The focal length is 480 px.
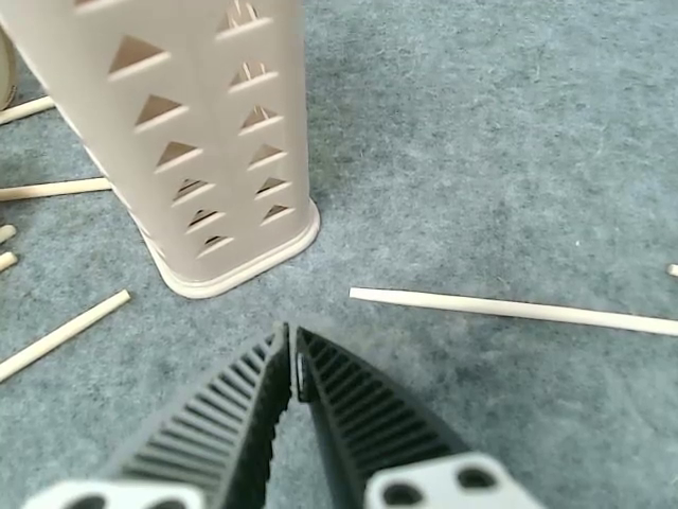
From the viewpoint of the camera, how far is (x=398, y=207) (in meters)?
0.199

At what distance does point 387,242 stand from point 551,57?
0.421 feet

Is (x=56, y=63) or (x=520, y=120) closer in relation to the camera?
(x=56, y=63)

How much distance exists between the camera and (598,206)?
0.648 feet

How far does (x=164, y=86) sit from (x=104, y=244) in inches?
4.26

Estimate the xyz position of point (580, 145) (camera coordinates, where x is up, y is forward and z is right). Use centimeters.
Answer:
(4.6, 21.0, 10.9)

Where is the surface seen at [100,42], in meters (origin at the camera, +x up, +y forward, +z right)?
(0.039, 0.092, -0.043)

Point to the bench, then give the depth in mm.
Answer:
(510, 127), 215 mm

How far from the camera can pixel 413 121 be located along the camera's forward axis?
21.8 centimetres

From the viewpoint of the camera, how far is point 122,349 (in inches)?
6.90

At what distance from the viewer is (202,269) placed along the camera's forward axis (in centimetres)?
17.5

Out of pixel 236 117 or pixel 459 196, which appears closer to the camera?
pixel 236 117

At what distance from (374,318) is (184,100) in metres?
0.103

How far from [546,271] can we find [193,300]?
136 mm

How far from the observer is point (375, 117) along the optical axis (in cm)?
22.0

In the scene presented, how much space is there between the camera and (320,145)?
0.707ft

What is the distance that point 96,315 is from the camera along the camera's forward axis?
17.8cm
